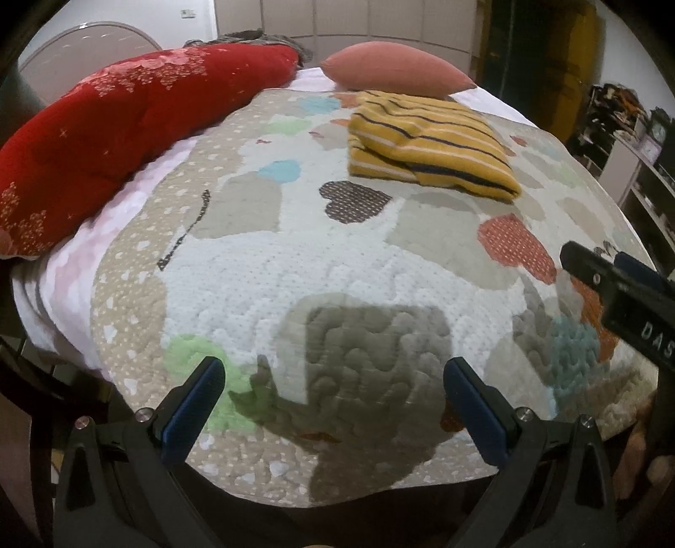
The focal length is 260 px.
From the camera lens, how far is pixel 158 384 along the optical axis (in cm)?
16.0

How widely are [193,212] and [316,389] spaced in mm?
211

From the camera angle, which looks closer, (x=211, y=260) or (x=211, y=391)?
(x=211, y=391)

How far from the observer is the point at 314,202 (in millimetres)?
239

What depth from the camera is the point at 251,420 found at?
16.9cm

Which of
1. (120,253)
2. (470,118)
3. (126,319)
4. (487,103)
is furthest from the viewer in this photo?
(487,103)

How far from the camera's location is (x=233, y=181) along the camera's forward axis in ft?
0.895

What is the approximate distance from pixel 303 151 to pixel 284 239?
0.184 metres

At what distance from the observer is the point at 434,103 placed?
299mm

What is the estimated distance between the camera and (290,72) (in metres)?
0.701

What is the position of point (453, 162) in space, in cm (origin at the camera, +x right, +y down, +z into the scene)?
(12.3, -12.4, 22.7)

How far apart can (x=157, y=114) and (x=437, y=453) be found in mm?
601

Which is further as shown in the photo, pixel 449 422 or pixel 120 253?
pixel 120 253

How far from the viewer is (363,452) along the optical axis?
175 millimetres

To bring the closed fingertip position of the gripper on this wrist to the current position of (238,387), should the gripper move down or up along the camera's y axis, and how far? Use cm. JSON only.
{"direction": "down", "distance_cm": 3.7}

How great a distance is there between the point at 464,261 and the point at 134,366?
281 mm

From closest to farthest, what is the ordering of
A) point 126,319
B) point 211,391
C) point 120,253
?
point 211,391 → point 126,319 → point 120,253

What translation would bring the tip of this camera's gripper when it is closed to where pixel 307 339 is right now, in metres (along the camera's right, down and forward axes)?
(-0.017, 0.001, 0.030)

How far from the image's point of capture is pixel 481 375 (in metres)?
0.148

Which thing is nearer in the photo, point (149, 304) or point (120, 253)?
point (149, 304)

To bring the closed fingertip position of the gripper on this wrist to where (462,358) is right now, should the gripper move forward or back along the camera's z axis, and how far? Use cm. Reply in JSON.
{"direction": "back", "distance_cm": 2.9}

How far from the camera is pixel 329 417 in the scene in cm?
16.1

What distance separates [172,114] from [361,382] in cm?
51.8

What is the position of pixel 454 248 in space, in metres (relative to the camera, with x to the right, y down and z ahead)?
(0.100, -0.029, 0.198)

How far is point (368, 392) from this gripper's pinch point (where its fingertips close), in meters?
0.047

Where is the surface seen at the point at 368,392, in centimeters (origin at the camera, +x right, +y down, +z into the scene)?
(2.2, 7.0, 15.3)

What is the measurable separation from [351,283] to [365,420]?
3.74 inches
